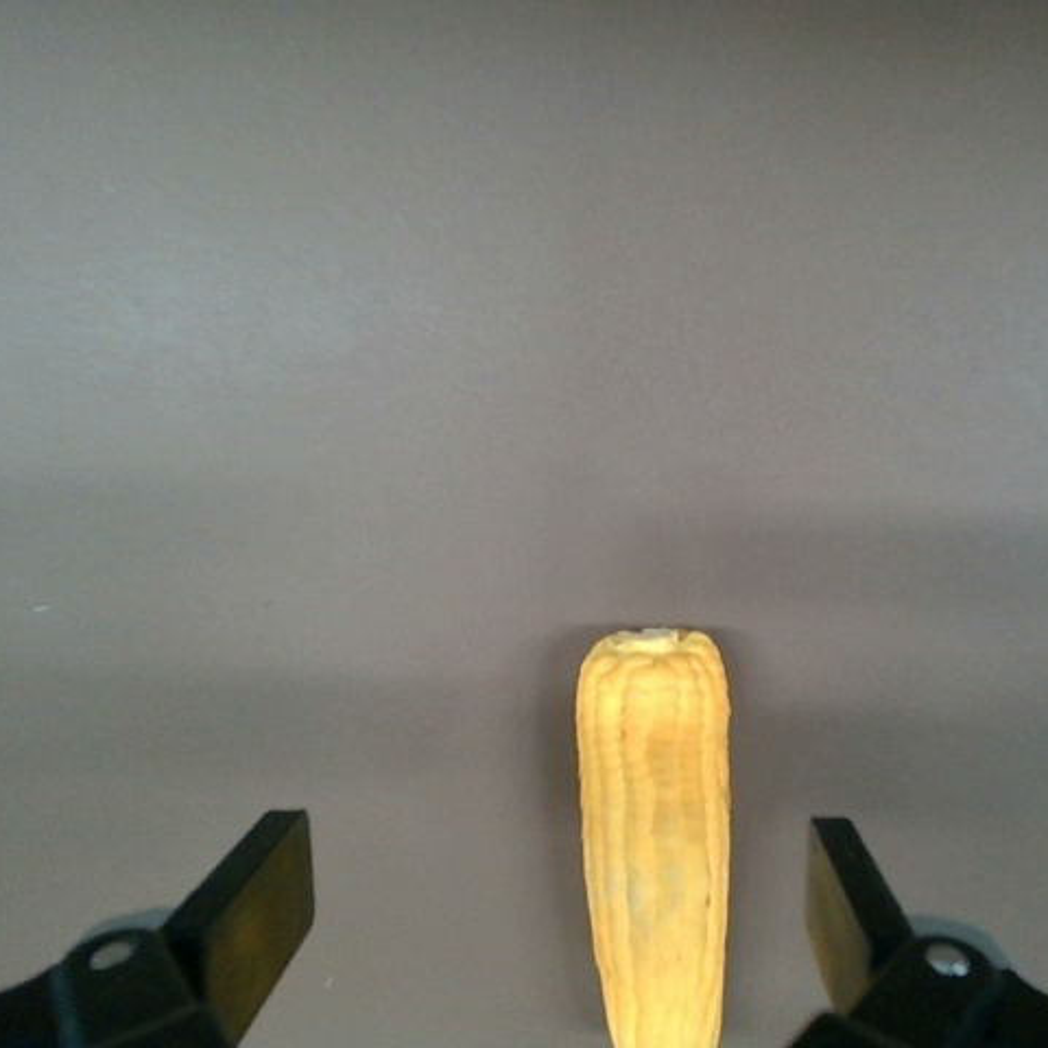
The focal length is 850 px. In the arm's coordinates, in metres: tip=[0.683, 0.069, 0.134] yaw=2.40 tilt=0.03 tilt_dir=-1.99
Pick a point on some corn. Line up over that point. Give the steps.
Corn: at (653, 693)
Spot straight below the gripper: (588, 694)
Error right in the picture ≈ 0.020 m
Error up in the picture ≈ 0.002 m
Picture right, in the arm's axes = (cos(yaw), sin(yaw)) = (cos(2.40), sin(2.40)) = (-0.737, 0.675)
Picture up, in the arm's axes = (-sin(yaw), cos(yaw)) = (-0.675, -0.737)
Move = error right × picture right + error up × picture up = 0.020 × (-0.737, 0.675) + 0.002 × (-0.675, -0.737) = (-0.016, 0.012) m
Target = tip + move = (0.683, 0.069) + (-0.016, 0.012) = (0.667, 0.081) m
Distance to move = √((-0.016)² + 0.012²) = 0.02000 m
Lined up already (within 0.02 m)? 0.02000 ≥ 0.02, so no
